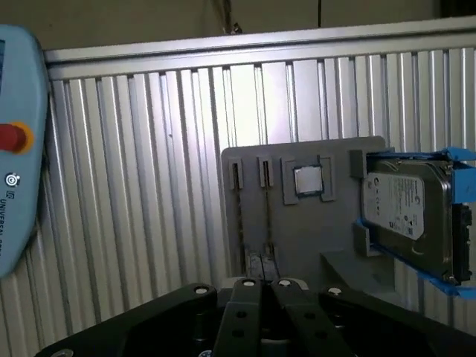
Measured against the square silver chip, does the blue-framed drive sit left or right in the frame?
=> Right.
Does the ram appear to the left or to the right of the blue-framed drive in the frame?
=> Left.
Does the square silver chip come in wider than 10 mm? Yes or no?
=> Yes.
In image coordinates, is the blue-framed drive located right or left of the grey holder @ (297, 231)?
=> Right.
